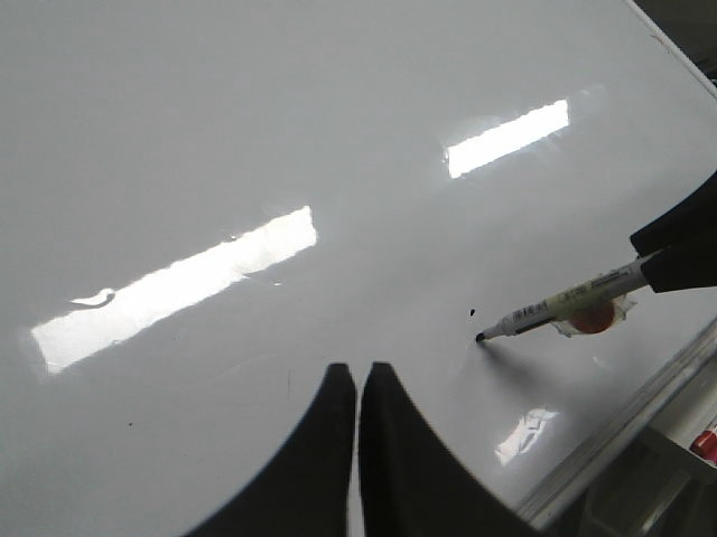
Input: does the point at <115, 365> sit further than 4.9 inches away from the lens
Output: yes
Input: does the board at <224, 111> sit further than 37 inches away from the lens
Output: no
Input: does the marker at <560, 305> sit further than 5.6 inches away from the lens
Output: yes
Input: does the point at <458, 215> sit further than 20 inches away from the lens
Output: no
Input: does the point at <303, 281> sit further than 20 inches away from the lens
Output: no
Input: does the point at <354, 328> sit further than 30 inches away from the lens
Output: no
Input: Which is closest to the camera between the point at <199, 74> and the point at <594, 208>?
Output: point at <199, 74>
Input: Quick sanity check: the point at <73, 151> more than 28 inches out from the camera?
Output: no
